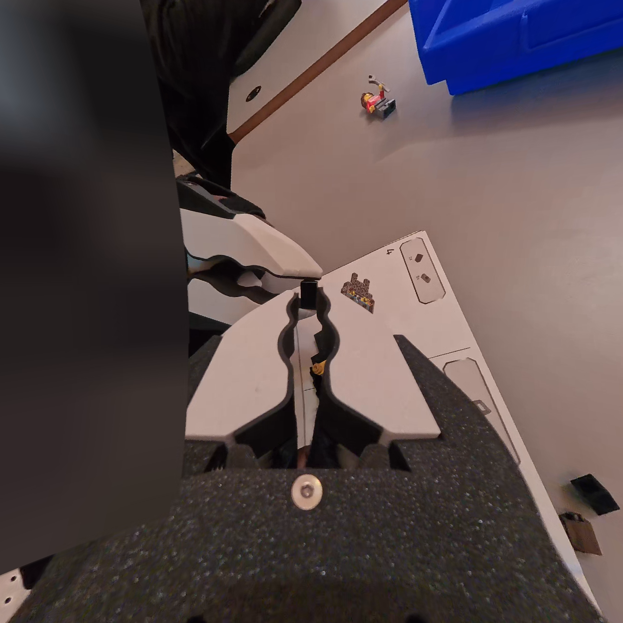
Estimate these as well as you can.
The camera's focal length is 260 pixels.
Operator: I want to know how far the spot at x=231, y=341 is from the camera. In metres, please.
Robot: About 0.093 metres.
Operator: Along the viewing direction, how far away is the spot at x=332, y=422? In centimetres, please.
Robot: Its depth is about 7.2 centimetres.
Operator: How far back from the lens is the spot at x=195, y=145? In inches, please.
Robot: The camera is 26.3 inches from the spot at x=195, y=145.
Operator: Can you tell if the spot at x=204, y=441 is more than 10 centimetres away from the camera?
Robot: Nope.
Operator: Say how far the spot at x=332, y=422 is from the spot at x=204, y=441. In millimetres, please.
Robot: approx 33 millimetres
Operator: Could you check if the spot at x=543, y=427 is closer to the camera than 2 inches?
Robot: Nope.
